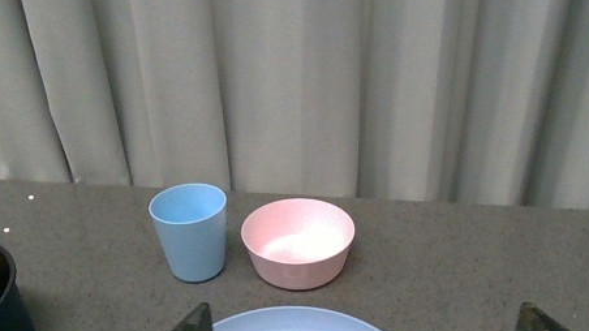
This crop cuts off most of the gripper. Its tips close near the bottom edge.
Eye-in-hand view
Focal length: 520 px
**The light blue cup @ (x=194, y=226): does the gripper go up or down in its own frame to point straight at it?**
down

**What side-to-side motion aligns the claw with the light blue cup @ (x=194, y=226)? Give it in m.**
left 0.123

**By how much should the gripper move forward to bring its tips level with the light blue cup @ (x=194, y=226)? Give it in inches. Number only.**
13.7

